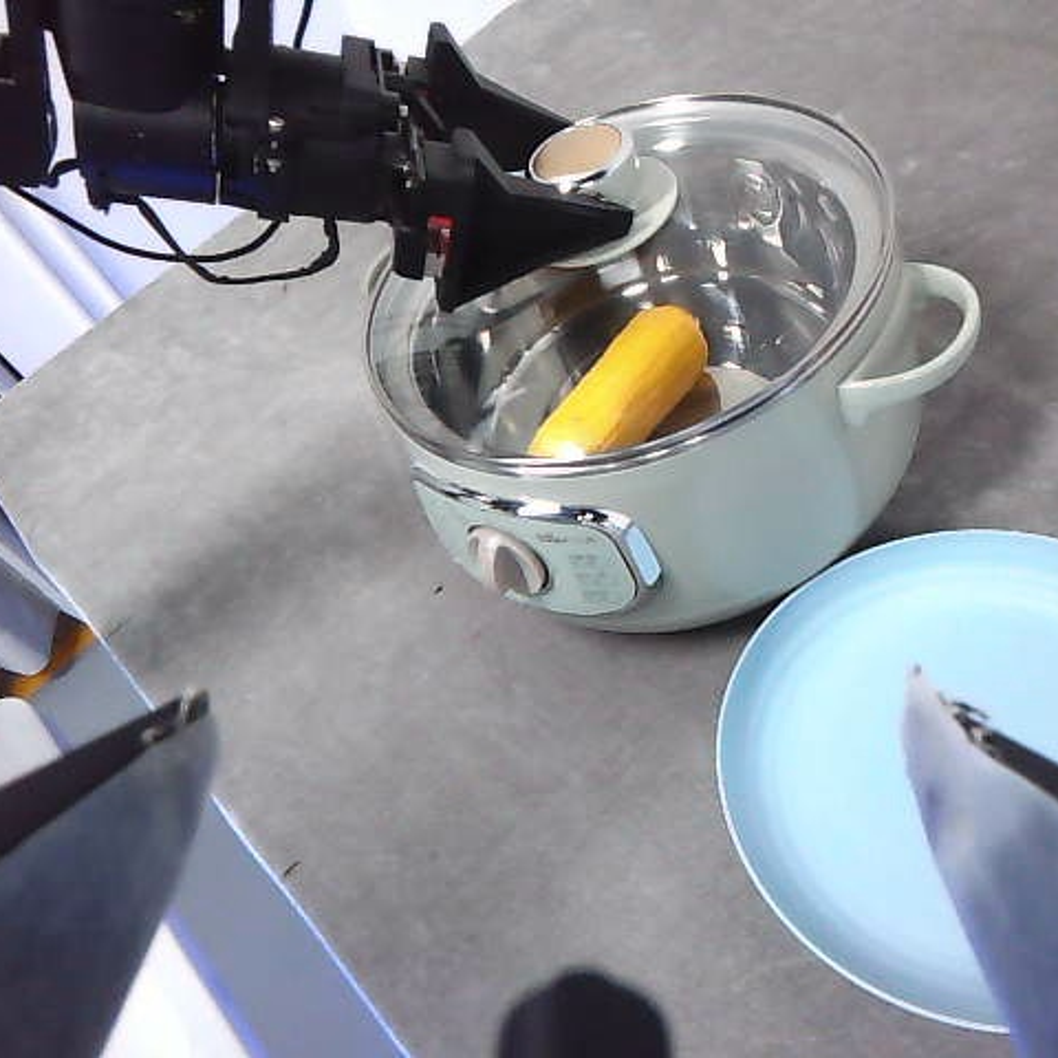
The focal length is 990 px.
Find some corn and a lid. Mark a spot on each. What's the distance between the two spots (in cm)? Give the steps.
Corn: pixel (651, 364), depth ≈ 46.5 cm
Lid: pixel (774, 243), depth ≈ 47.6 cm
Offset across the image ≈ 8.4 cm
Depth offset = 47.6 - 46.5 = 1.1 cm
Straight-line distance = sqrt(offset across the image^2 + depth offset^2) = sqrt(8.4^2 + 1.1^2) = 8.5 cm
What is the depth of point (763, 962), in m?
0.373
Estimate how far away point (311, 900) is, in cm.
44.8
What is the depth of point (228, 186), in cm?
36.7
